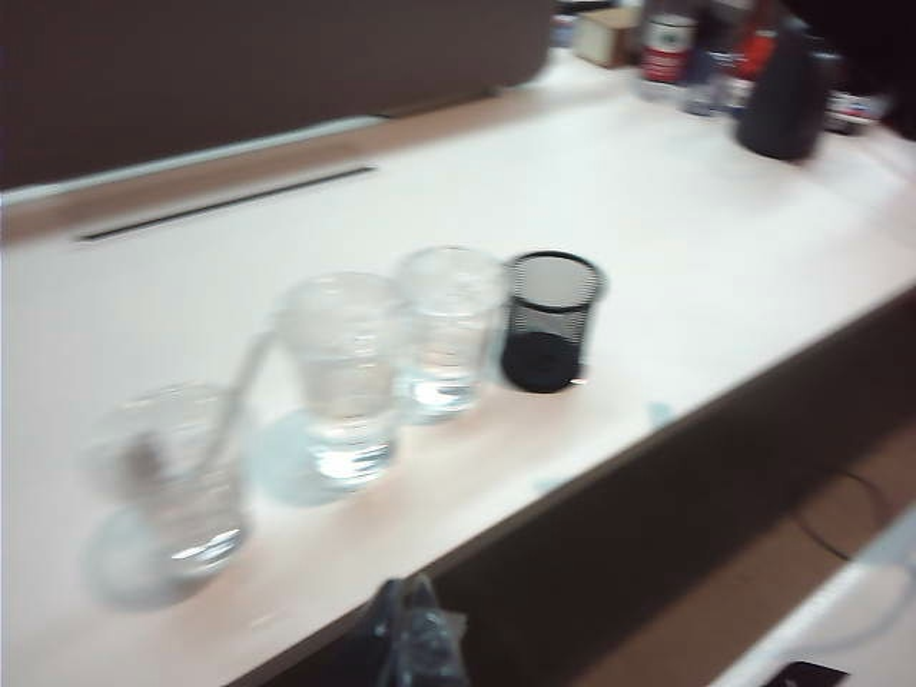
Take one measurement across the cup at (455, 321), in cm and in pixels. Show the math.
Real size: about 14.3 cm
Edges: (449, 246), (463, 410)
Size in pixels = sqrt((463 - 449)^2 + (410 - 246)^2) = 165 px
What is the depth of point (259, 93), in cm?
90.3
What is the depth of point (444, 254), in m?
0.54
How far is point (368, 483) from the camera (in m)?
0.51
